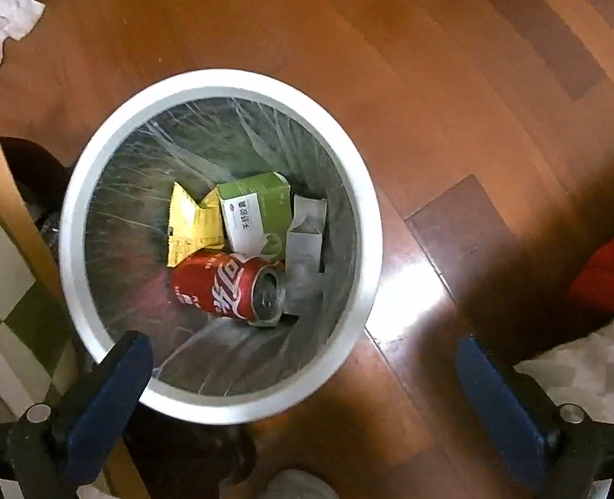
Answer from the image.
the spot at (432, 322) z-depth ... 476 millimeters
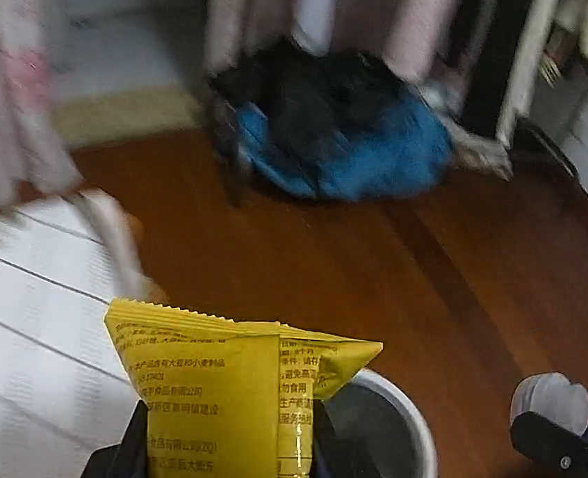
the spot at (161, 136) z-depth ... 1205 millimeters
